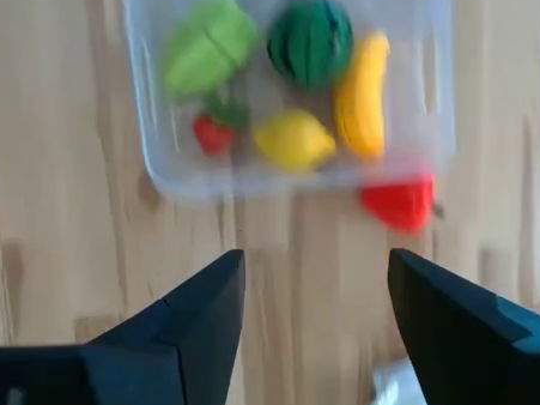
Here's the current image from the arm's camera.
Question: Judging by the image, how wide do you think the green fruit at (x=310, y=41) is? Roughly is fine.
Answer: 6cm

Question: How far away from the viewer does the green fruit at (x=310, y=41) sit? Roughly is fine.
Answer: 26cm

